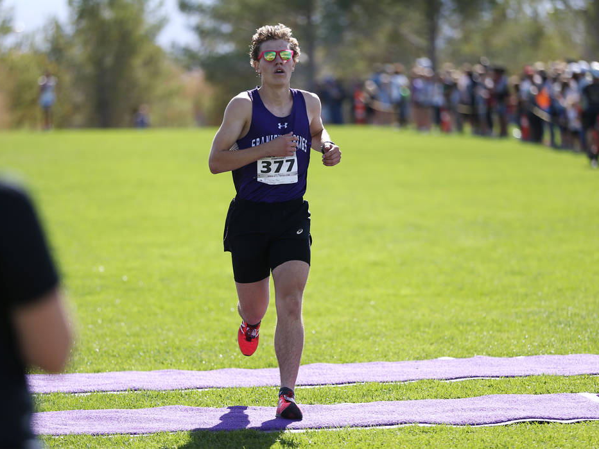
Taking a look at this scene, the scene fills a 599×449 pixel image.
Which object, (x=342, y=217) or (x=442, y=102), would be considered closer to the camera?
(x=342, y=217)

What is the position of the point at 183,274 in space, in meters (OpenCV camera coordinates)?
(-1.47, 0.64, 21.52)

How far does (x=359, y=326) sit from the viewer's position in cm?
1560

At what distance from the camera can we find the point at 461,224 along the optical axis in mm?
28454

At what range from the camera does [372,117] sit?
249ft

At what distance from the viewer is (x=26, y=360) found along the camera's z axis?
4558 mm

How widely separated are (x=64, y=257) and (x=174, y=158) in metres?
28.7

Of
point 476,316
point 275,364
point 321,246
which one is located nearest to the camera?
point 275,364

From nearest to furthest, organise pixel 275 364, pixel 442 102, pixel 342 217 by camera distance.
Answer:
pixel 275 364 → pixel 342 217 → pixel 442 102

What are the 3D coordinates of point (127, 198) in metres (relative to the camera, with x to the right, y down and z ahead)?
(-3.77, -0.57, 37.31)

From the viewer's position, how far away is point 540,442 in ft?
29.2

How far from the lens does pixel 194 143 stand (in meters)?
62.7

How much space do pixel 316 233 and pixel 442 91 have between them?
31.4 m

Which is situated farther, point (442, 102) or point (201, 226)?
point (442, 102)

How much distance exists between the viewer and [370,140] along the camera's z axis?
5891 centimetres

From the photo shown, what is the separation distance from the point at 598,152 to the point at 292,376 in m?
31.9

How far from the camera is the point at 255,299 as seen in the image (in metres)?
11.0

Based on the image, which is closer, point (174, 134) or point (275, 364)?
point (275, 364)

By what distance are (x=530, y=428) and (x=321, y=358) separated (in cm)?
418

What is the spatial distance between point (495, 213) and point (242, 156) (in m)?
20.4

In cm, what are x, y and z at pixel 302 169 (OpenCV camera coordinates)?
(2, -34, 1067)

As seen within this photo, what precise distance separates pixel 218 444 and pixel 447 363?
3.65 meters

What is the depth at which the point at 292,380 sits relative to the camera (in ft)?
33.1
